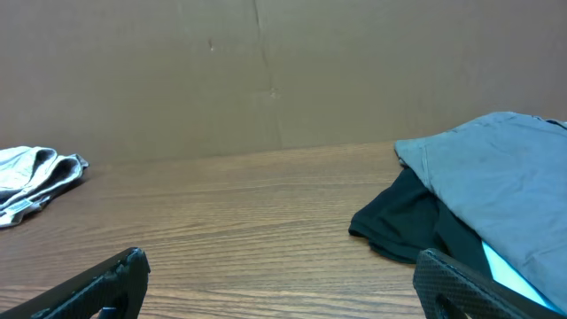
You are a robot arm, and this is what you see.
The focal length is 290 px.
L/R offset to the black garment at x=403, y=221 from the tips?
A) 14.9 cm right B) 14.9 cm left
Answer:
A
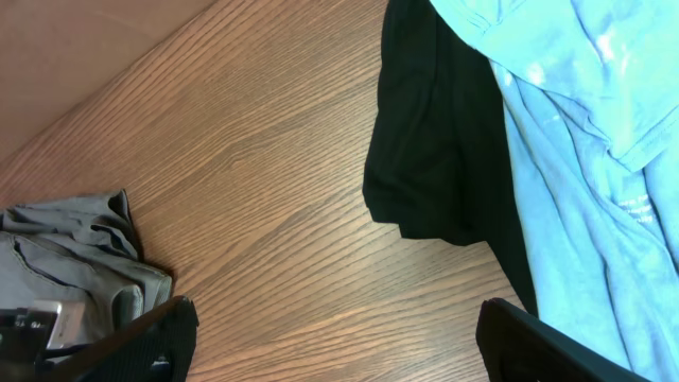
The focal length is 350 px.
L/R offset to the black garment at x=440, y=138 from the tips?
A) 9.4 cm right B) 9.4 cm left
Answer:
A
